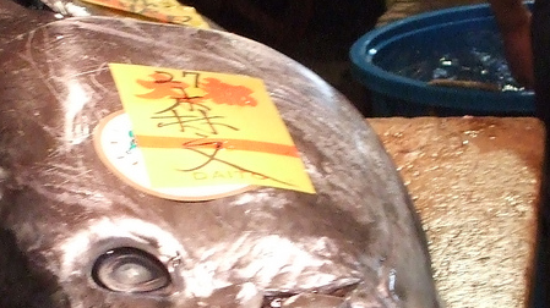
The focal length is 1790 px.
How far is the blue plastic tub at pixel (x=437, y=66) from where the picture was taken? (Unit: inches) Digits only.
99
